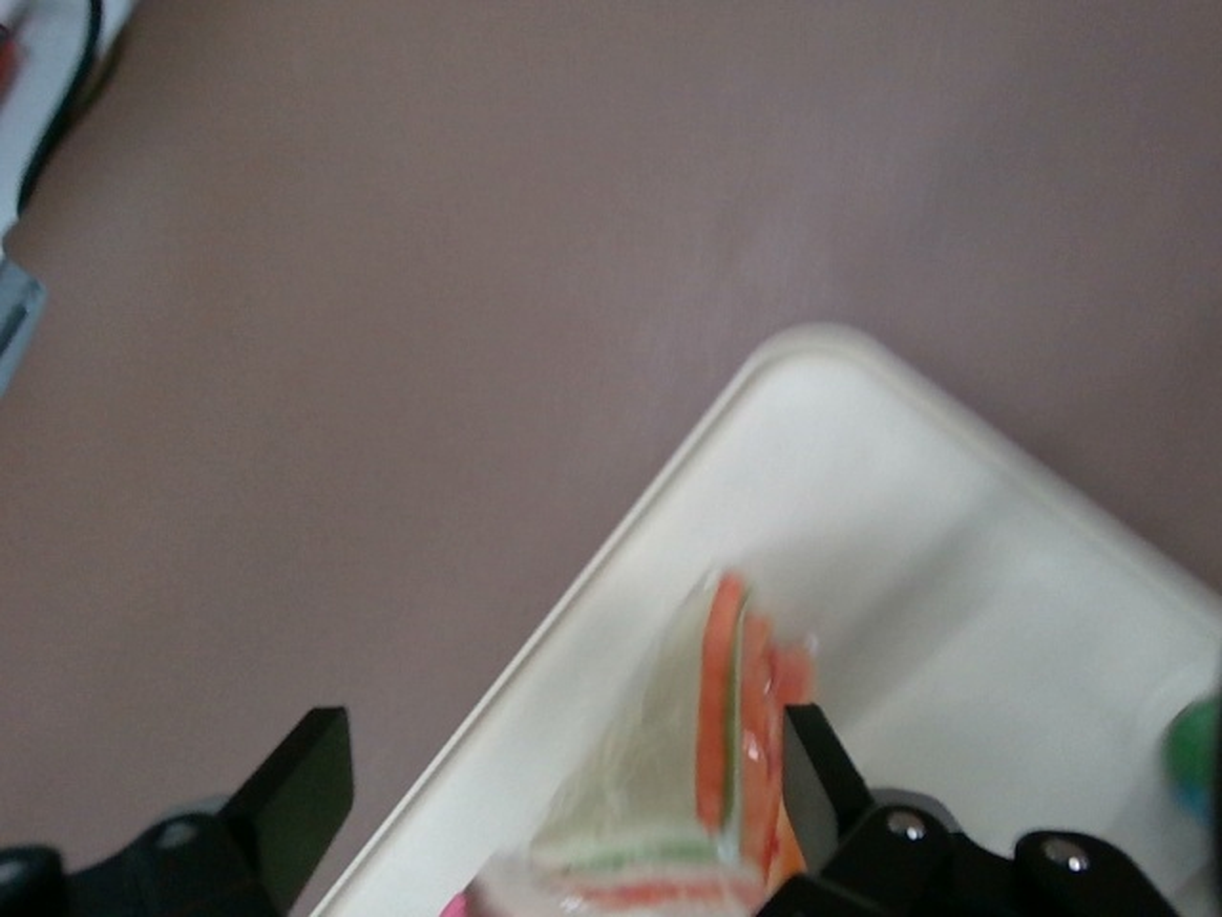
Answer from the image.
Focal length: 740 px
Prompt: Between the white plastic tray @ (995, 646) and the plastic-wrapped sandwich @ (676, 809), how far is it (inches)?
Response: roughly 5.3 inches

